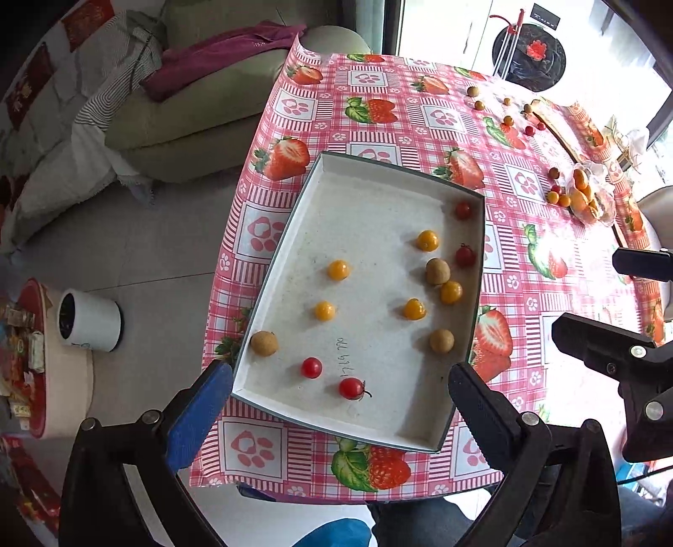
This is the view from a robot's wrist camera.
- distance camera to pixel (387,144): 0.34m
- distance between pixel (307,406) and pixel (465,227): 0.28m
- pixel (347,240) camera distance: 0.29m
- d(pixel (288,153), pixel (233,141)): 0.62m
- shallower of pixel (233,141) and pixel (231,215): pixel (231,215)
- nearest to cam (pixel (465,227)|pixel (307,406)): pixel (307,406)
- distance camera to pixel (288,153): 0.33m
